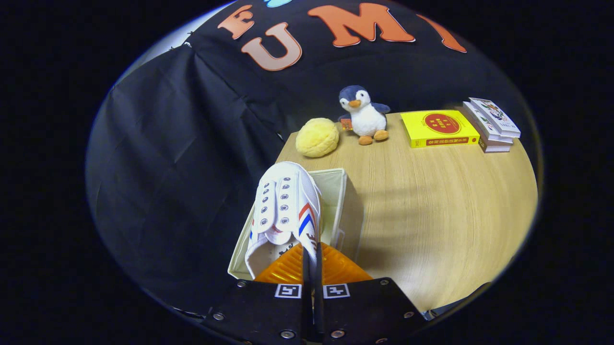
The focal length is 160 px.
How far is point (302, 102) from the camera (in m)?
0.782
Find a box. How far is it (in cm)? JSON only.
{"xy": [342, 210], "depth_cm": 22.8}
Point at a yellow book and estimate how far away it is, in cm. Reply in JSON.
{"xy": [438, 127], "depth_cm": 35.5}
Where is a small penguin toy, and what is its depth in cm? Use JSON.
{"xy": [367, 111], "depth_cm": 43.4}
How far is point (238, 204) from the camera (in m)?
0.929
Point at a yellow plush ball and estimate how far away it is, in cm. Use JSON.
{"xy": [318, 133], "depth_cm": 49.4}
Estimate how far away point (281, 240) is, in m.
0.145
